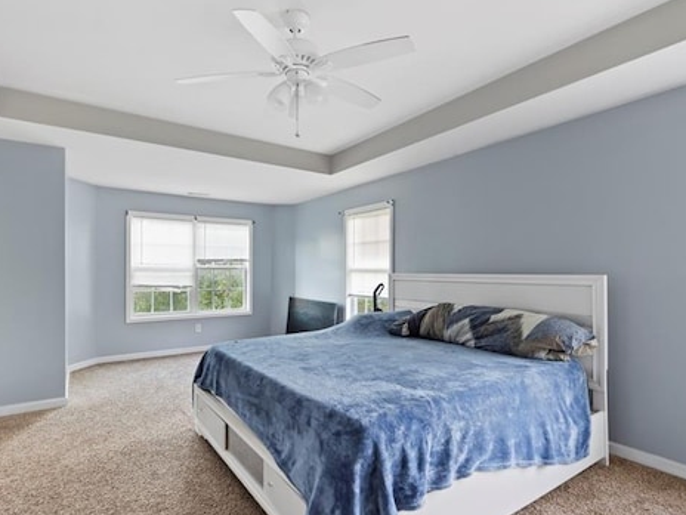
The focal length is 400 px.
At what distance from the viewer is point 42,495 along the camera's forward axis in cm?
208

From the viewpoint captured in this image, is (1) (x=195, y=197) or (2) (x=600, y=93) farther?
(1) (x=195, y=197)

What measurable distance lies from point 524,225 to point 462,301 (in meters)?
0.82

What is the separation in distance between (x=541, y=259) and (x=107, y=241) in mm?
5129

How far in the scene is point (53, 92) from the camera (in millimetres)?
2945

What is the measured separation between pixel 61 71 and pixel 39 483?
8.59ft

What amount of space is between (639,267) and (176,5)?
3.16 meters

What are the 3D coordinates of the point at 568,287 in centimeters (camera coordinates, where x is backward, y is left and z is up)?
(-292, -159, -22)

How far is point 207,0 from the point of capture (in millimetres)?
2008

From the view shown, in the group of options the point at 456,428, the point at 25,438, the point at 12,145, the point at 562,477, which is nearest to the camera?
the point at 456,428

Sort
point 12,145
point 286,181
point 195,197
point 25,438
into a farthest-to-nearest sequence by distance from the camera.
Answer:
1. point 195,197
2. point 286,181
3. point 12,145
4. point 25,438

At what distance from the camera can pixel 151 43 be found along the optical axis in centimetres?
235

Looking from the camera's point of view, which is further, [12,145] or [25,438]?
[12,145]

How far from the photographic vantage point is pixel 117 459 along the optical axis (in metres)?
2.50

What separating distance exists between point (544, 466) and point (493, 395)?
0.61 metres

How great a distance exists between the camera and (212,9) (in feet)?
6.81

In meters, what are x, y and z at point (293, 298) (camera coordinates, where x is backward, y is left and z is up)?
(-6.06, 0.77, -0.64)

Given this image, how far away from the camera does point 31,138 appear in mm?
3308

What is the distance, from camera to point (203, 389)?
9.06 ft

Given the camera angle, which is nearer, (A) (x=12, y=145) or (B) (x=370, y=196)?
(A) (x=12, y=145)

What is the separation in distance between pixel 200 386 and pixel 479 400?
1.93 meters

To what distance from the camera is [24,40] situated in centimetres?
228

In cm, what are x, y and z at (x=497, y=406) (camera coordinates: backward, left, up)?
(-193, -74, -72)
